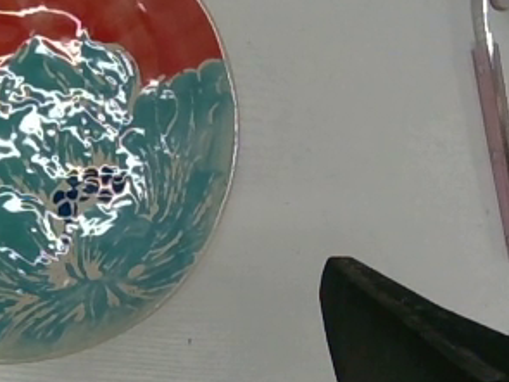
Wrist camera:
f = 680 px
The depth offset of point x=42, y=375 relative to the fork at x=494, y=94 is -54 millimetres.
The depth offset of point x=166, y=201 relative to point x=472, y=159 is -54 millimetres.
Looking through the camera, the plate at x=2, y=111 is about 309 millimetres away.
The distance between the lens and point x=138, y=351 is 335 millimetres.
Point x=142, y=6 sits 316 millimetres from the camera.
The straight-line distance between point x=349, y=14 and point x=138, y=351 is 203 millimetres.
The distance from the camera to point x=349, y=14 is 360 millimetres.
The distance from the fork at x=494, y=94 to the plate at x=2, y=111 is 254 millimetres.
